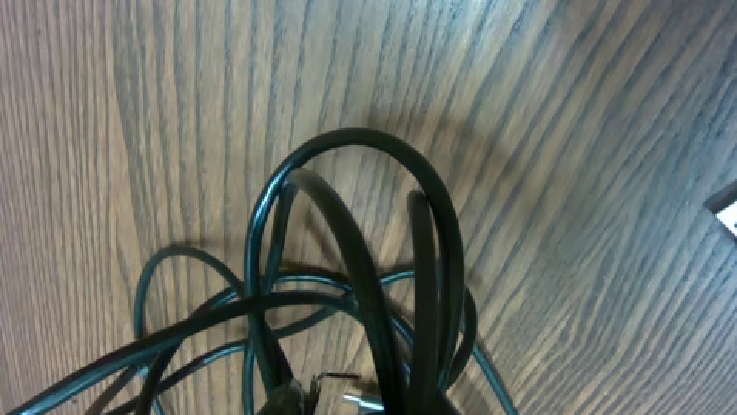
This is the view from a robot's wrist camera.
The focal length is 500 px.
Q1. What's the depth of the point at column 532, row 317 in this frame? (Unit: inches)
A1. 7.2

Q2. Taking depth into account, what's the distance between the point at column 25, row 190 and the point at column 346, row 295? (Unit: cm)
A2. 16.4

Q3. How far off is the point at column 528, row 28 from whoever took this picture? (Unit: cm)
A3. 14.6

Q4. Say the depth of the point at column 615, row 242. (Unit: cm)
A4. 16.2

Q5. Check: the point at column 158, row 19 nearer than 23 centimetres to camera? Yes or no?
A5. Yes

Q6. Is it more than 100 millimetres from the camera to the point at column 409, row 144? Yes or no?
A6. Yes

